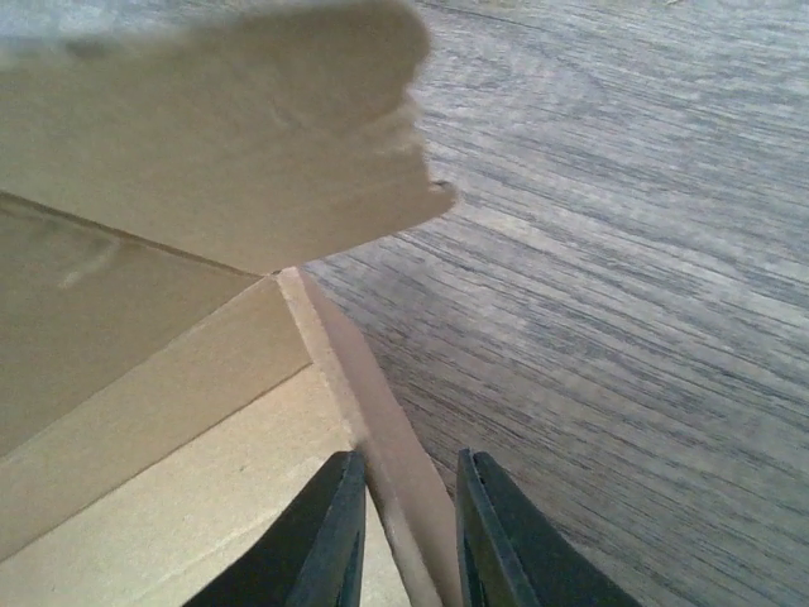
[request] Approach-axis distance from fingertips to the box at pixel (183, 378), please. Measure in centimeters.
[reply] 3.3 centimeters
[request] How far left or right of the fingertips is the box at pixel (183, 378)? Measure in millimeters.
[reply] Left: 58 millimeters
